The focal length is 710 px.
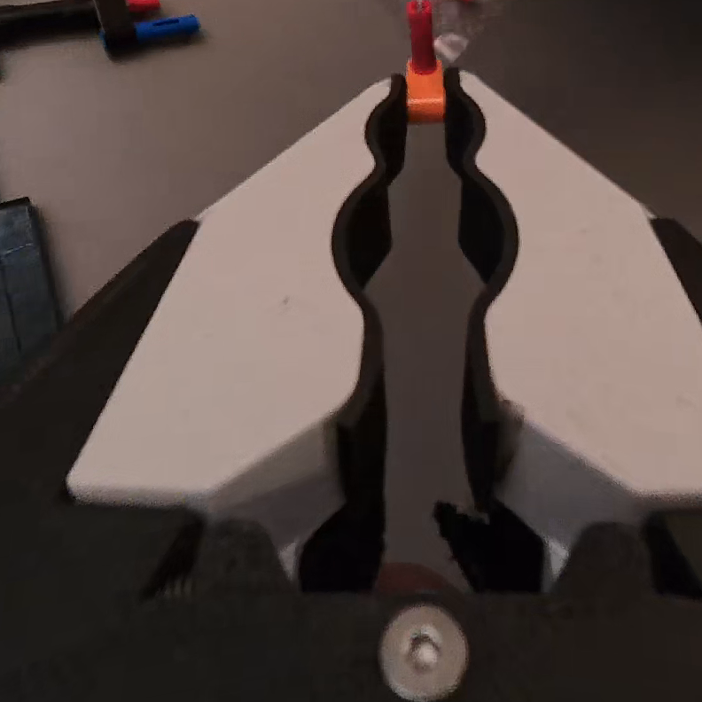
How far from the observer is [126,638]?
2.33 inches

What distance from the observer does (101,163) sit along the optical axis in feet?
0.576

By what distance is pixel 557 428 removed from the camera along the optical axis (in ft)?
0.232

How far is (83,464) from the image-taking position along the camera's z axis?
73 millimetres

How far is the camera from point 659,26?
22.7 centimetres

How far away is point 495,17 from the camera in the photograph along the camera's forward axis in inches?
8.20
